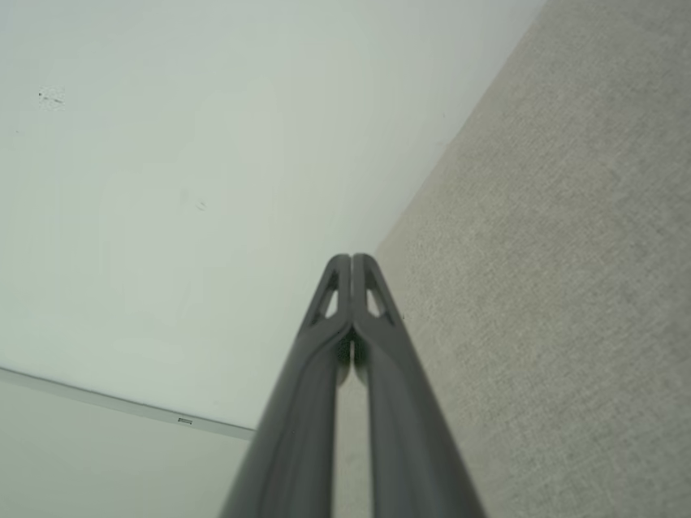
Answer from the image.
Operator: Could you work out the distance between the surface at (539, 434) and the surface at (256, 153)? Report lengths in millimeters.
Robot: Roughly 546 millimeters in a straight line.
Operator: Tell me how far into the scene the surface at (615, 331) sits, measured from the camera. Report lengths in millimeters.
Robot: 167 millimeters or so.
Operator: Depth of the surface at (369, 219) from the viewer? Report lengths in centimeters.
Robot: About 68.5 centimeters from the camera.
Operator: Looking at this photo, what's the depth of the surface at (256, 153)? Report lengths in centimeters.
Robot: Somewhere near 61.4 centimeters.
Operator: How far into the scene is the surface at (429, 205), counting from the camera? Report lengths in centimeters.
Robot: I'd estimate 39.0 centimeters.
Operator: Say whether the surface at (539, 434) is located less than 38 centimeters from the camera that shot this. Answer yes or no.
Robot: yes
